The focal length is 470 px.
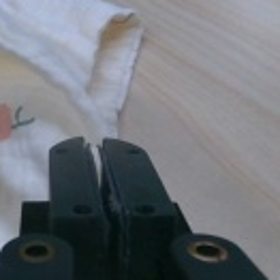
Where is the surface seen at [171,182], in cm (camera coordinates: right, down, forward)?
(1.1, 1.5, 17.2)

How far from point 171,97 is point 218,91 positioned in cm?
1.9

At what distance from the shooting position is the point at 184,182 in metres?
0.17

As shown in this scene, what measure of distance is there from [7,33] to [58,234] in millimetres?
104

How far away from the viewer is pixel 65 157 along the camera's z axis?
0.322 feet

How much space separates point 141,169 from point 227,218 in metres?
0.08

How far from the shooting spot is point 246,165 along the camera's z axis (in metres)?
0.17

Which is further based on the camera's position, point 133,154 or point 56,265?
point 133,154

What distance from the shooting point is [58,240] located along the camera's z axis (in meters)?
0.07

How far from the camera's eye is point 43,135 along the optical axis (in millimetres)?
166

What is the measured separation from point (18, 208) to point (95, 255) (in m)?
0.09

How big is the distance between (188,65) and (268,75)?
0.03 meters

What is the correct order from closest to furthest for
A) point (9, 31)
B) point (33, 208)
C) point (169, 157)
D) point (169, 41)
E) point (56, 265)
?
point (56, 265), point (33, 208), point (9, 31), point (169, 157), point (169, 41)

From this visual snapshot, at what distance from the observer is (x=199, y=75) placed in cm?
20.6

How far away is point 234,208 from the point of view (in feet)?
0.54

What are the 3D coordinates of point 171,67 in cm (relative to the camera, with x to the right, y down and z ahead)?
(1.3, -3.2, 21.1)

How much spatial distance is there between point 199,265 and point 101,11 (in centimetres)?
17.7

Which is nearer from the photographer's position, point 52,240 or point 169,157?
point 52,240

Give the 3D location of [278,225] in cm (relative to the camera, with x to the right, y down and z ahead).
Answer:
(4.3, 2.8, 15.9)

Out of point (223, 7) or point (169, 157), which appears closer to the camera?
point (169, 157)

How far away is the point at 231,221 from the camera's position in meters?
0.16

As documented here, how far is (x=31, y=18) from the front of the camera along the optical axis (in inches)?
8.97

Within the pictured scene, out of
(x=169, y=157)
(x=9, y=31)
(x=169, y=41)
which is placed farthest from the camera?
(x=169, y=41)
